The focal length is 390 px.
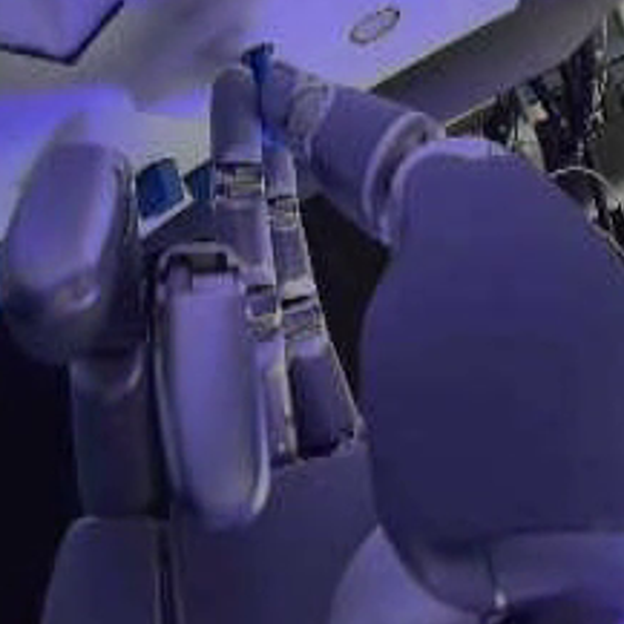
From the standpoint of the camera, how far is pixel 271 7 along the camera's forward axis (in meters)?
0.102

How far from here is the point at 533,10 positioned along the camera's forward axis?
204mm

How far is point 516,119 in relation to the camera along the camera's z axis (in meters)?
1.170

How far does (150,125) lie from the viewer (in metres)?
0.141

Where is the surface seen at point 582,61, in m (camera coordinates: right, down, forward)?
(0.447, -0.322, 0.479)

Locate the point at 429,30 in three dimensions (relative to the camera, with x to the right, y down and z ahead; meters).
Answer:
(0.060, -0.117, 0.173)

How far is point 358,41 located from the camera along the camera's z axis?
5.93 inches

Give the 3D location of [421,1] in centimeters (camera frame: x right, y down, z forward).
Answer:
(4.5, -10.5, 13.7)

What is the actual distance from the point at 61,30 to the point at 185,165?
0.148m

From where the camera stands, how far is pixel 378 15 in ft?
0.441

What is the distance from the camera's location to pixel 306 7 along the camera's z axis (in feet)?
0.360

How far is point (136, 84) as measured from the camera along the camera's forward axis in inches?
4.35

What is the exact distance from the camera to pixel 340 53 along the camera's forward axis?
0.155 meters
